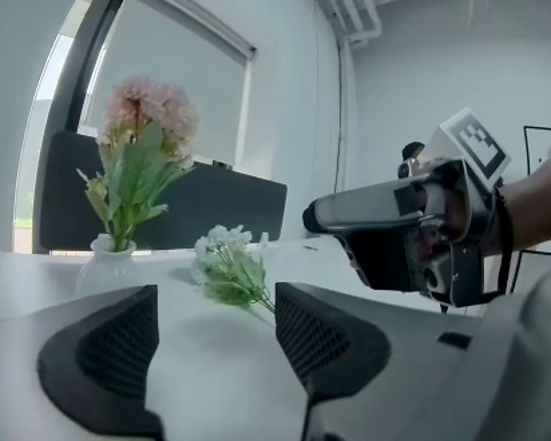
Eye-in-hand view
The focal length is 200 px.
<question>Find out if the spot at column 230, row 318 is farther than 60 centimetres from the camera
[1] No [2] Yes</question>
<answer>[1] No</answer>
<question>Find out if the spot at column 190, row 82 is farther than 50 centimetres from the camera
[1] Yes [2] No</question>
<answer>[1] Yes</answer>
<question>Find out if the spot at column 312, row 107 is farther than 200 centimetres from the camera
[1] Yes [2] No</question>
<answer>[2] No</answer>
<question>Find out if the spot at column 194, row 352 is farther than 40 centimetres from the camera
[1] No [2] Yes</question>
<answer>[1] No</answer>
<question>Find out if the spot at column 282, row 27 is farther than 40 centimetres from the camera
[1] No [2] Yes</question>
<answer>[2] Yes</answer>
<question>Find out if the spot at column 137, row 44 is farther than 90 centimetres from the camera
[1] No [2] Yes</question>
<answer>[1] No</answer>
